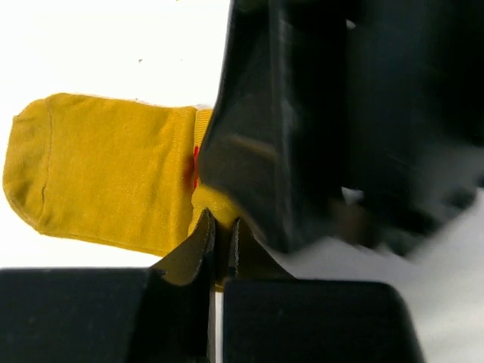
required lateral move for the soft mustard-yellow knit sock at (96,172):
Left.
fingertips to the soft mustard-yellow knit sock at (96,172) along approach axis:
1.2 inches.
